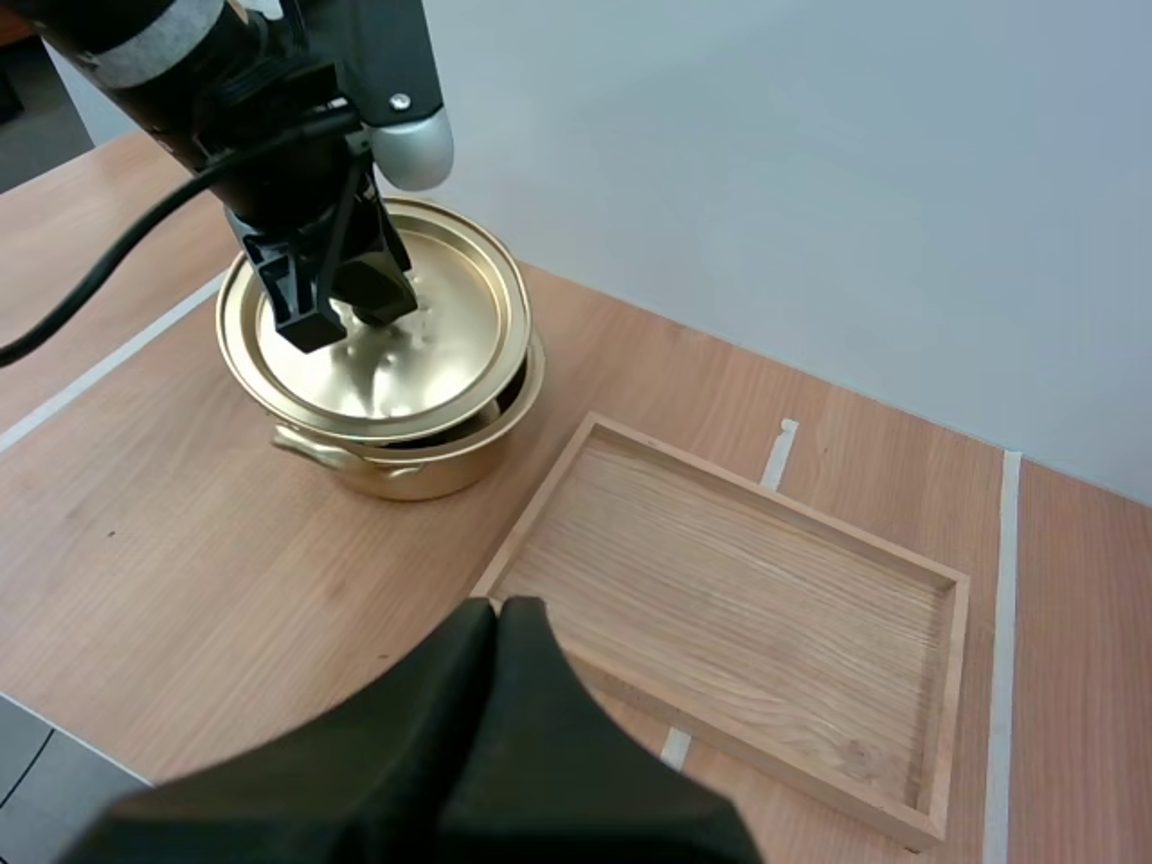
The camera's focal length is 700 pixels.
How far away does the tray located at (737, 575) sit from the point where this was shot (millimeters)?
420 millimeters

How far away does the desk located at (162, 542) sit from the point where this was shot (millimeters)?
398 millimeters

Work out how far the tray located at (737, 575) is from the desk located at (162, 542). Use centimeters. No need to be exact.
34 centimeters

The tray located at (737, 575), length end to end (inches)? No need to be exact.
10 inches

